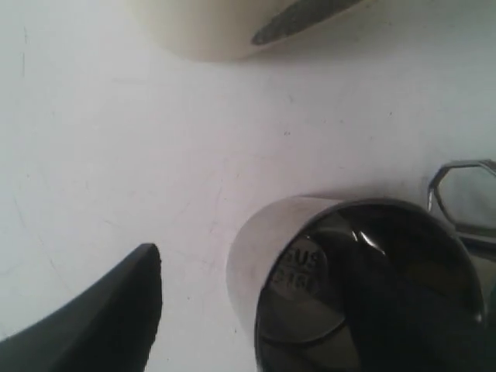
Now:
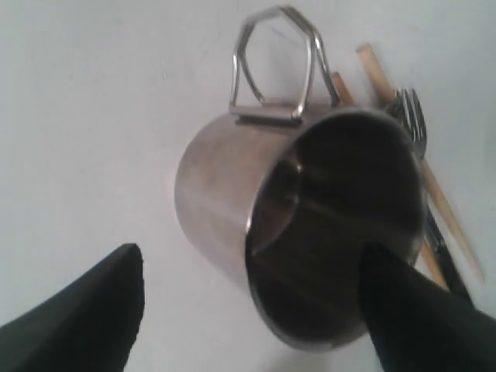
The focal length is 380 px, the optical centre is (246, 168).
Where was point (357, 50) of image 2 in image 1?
out of view
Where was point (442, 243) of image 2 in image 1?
out of view
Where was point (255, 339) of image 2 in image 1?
out of view
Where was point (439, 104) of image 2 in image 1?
out of view
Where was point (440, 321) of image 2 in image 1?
on the gripper
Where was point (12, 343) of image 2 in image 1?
on the gripper
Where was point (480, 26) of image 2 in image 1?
out of view
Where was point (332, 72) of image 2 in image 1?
out of view
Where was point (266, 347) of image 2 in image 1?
out of view
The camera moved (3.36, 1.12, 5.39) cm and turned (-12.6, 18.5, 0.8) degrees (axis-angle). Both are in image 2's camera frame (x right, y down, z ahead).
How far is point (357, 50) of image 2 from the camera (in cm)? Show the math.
In image 1: out of view, so can't triangulate
Estimated depth ≈ 23.2 cm
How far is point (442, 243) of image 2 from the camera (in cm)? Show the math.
In image 1: out of view, so can't triangulate
Estimated depth ≈ 28.9 cm
